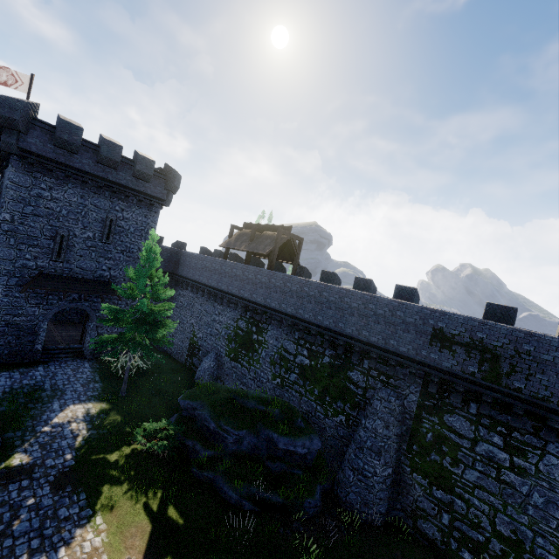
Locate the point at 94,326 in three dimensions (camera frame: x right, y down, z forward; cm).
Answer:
(-1514, 383, 2291)

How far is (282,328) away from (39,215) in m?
18.5

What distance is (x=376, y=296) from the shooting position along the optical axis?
591 inches

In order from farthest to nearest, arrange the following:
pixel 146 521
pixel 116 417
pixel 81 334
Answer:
pixel 81 334, pixel 116 417, pixel 146 521

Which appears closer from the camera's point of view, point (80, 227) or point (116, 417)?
point (116, 417)

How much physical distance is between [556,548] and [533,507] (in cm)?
123

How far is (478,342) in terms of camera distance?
1188 centimetres

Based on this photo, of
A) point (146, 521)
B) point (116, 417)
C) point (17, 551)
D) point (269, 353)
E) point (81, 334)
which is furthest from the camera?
point (81, 334)

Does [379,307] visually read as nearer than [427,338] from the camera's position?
No

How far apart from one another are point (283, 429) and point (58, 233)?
20.3 metres

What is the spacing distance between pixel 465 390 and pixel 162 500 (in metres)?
13.8

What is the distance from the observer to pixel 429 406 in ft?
43.2

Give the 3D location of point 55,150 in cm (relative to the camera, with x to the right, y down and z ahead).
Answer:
(-1517, -872, 1892)

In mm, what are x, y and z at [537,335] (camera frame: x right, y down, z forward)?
(9891, 2159, 10711)

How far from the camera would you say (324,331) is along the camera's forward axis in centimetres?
1691

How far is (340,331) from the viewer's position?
632 inches

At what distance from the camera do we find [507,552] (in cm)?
1080

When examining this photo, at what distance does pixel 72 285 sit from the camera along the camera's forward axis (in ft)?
69.3

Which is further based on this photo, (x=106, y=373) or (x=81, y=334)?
(x=81, y=334)

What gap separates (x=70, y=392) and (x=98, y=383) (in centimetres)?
191

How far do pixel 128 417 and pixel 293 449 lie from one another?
9.75 metres

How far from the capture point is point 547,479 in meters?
10.4

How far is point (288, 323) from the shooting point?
18844mm
